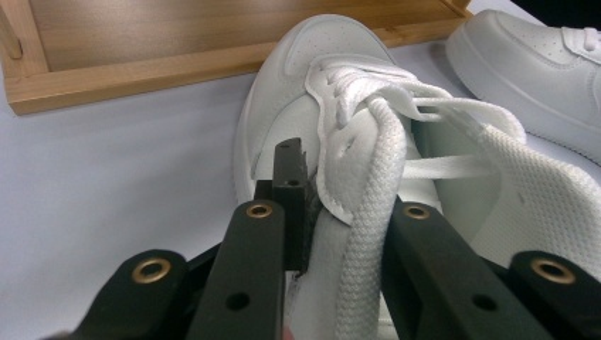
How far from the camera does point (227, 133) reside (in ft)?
0.634

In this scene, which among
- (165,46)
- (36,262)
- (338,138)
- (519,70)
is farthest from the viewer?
(519,70)

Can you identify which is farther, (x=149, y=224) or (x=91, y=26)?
(x=91, y=26)

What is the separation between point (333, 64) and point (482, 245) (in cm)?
8.7

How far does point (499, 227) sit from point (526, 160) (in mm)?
24

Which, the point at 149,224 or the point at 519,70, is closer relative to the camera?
the point at 149,224

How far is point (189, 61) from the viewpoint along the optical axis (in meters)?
0.210

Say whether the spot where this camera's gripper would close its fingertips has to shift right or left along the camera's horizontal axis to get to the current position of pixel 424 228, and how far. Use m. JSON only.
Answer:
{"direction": "right", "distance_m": 0.018}

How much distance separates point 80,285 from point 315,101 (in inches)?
4.89

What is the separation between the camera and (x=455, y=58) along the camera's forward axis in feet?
0.949

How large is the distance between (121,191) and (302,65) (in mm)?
111

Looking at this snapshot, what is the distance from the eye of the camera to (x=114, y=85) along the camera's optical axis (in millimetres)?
182

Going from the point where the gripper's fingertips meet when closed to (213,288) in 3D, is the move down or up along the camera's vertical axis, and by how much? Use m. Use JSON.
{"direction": "down", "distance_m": 0.019}

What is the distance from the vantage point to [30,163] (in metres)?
0.152

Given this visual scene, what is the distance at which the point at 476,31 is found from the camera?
0.271m

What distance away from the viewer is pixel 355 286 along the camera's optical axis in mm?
74

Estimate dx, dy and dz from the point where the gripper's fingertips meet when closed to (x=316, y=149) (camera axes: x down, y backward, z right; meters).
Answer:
(-0.009, 0.010, -0.005)

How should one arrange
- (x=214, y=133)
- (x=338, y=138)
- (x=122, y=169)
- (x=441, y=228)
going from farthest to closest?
(x=214, y=133) → (x=122, y=169) → (x=338, y=138) → (x=441, y=228)

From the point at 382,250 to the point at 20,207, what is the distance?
16.1cm

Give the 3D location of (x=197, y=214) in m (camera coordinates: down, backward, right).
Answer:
(0.023, -0.159, -0.053)

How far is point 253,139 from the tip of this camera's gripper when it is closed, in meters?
0.049

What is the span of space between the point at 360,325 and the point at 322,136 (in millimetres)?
55

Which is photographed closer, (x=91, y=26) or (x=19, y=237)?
(x=19, y=237)

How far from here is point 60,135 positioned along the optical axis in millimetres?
164

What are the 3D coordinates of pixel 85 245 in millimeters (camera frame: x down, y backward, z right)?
(34, -137, -97)

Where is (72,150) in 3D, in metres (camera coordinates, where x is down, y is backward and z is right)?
(-0.010, -0.161, -0.120)

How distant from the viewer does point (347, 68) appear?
122 millimetres
